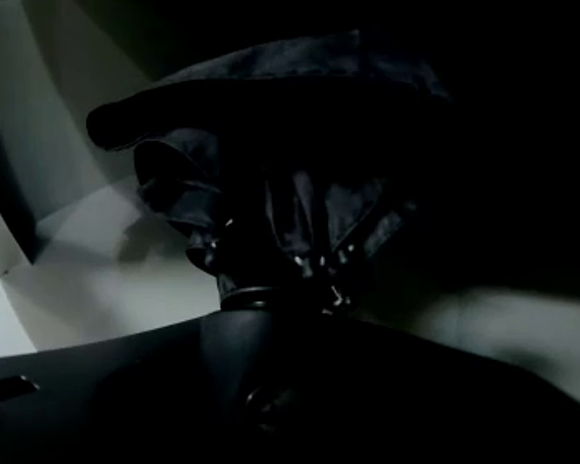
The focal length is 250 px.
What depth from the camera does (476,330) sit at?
17.5cm

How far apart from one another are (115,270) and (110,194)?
0.076 metres

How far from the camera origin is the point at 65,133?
130mm

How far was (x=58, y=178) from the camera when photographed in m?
0.145

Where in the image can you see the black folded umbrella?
[274,188]

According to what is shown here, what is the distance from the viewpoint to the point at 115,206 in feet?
0.606

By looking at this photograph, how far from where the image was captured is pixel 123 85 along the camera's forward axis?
145 mm

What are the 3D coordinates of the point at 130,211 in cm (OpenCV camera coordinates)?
(-13.4, -1.4, 18.7)

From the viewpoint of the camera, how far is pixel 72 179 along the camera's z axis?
0.512 feet

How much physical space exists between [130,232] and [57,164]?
7.8cm

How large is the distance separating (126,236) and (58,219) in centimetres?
6.3

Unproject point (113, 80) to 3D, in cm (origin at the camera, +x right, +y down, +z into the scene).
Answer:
(-12.9, -10.6, 13.6)

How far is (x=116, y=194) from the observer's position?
191 mm

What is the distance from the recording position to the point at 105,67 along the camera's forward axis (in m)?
0.124
